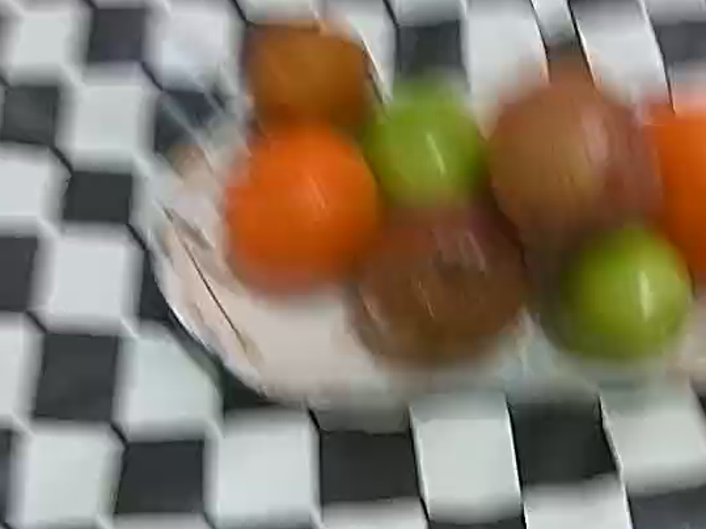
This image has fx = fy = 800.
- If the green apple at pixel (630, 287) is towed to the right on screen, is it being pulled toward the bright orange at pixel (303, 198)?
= no
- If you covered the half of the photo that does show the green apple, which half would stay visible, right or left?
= left
